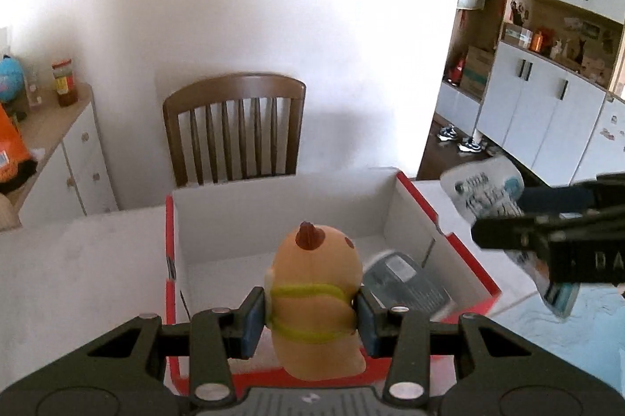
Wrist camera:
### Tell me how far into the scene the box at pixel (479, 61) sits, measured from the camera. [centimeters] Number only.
222.3

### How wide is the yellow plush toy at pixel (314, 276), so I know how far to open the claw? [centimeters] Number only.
3.6

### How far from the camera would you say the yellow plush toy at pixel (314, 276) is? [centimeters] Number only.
13.2

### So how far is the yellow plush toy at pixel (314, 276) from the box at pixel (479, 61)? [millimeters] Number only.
2807

